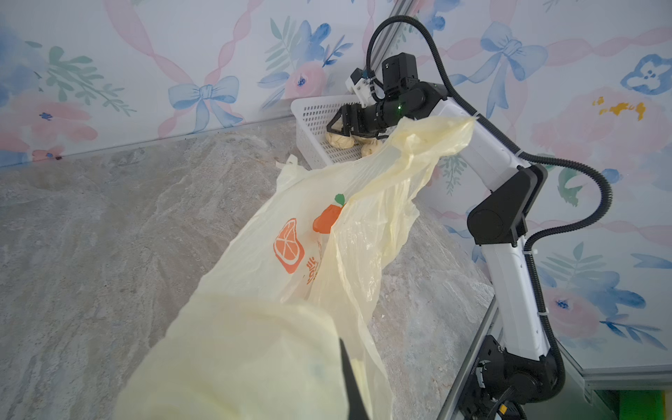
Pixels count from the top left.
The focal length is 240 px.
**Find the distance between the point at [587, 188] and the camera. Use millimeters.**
roughly 517 millimeters

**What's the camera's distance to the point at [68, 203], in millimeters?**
roughly 362 millimeters

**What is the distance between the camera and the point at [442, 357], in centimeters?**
roughly 49.5 centimeters

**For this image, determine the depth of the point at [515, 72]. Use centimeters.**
roughly 53.7 centimeters

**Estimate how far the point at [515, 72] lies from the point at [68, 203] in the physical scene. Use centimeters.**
roughly 89.3 centimeters

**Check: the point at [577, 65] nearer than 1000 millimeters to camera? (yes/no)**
yes

